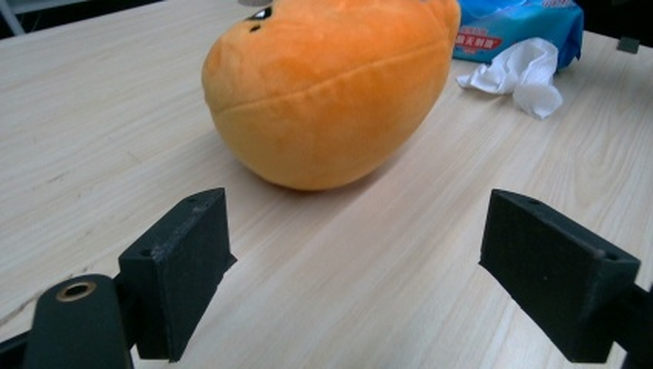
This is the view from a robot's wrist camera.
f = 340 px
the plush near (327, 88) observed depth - 15.3 cm
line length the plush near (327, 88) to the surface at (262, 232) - 9.3 cm
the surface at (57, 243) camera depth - 18.7 cm
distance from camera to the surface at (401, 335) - 16.1 cm
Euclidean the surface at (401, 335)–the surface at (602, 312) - 10.8 cm
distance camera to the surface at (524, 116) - 29.7 cm
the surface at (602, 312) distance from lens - 6.5 cm
